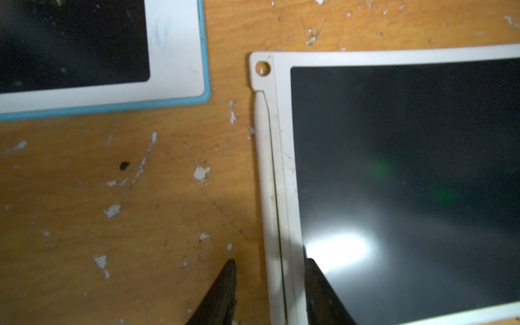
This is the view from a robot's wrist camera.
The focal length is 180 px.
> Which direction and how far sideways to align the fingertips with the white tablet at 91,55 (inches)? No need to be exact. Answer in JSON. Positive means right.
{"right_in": -4}
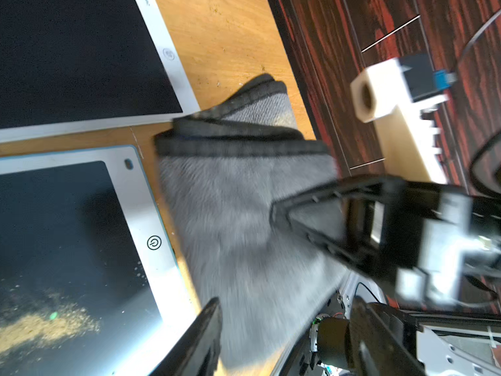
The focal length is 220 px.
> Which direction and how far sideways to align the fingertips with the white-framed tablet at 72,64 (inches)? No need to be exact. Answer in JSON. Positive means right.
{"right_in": -7}
